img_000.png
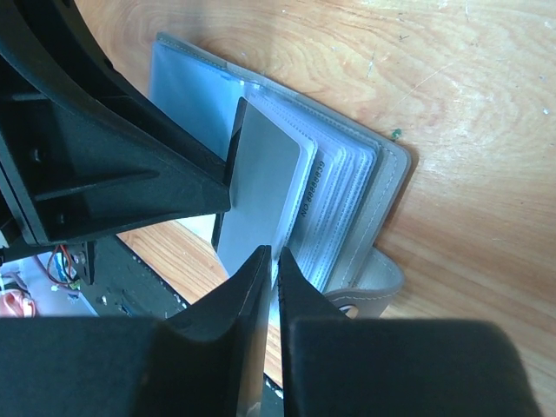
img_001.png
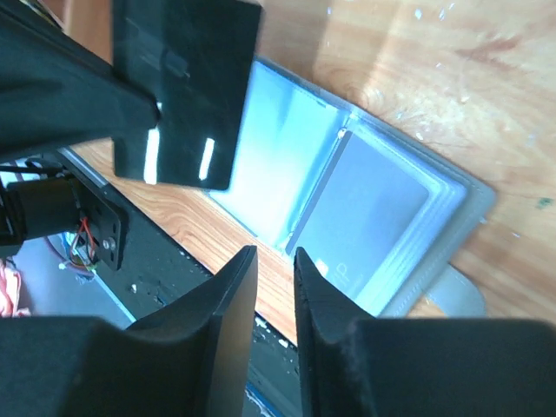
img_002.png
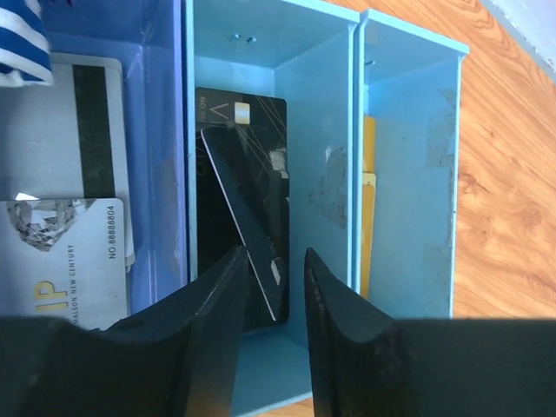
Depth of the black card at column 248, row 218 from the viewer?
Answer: roughly 20.2 cm
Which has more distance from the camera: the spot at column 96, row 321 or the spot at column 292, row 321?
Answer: the spot at column 292, row 321
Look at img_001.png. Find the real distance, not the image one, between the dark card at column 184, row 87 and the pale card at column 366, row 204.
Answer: roughly 10.0 cm
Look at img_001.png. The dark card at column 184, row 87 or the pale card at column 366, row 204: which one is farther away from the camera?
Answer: the pale card
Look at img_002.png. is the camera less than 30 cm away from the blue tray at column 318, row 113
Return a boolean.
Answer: true
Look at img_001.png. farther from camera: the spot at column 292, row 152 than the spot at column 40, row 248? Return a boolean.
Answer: false
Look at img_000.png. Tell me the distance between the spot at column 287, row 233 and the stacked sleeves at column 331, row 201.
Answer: roughly 2.3 cm
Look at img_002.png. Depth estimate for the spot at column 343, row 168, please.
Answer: roughly 17.2 cm
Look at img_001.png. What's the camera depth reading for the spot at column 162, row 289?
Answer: roughly 35.7 cm
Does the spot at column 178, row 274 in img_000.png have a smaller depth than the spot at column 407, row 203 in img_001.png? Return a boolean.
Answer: false
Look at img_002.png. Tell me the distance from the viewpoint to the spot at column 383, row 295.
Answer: roughly 25.2 cm
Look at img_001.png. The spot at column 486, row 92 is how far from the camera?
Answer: roughly 15.5 cm
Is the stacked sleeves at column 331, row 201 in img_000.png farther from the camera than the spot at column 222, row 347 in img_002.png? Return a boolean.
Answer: true
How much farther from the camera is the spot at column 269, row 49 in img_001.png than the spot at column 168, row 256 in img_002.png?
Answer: 6.4 cm
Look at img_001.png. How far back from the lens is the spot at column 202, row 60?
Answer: roughly 14.3 cm
